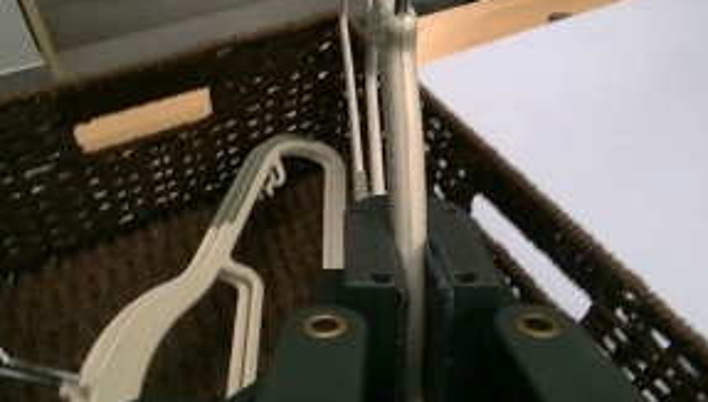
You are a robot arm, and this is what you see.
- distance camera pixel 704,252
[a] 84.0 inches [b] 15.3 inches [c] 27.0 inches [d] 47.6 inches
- [b]
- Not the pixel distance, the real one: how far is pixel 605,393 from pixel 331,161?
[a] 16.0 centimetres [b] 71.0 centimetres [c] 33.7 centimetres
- [c]
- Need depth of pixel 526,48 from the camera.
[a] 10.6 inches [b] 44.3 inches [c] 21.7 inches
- [c]
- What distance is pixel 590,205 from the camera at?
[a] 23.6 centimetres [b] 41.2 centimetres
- [b]
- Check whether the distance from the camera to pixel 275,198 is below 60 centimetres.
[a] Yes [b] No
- [a]
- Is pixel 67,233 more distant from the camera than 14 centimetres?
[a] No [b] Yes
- [b]
